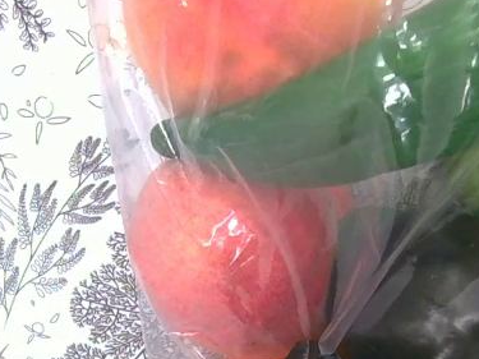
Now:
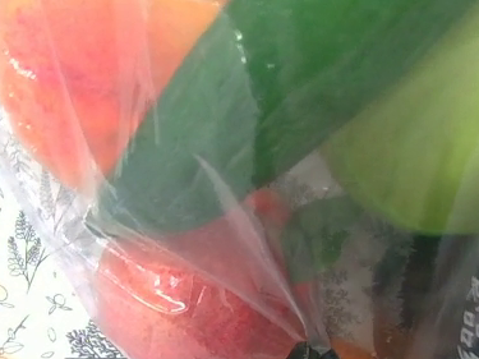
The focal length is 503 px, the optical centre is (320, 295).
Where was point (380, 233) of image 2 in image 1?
hidden
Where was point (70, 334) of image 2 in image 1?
out of view
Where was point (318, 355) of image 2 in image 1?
on the gripper
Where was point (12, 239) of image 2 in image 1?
out of view
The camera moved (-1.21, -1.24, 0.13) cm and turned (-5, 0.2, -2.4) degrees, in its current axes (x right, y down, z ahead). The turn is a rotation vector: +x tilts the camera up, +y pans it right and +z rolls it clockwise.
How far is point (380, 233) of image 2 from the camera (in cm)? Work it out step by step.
In image 1: hidden, so can't triangulate
Depth by eye ≈ 18.7 cm
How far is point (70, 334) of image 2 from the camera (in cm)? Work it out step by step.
In image 1: out of view, so can't triangulate
Depth by eye ≈ 23.4 cm
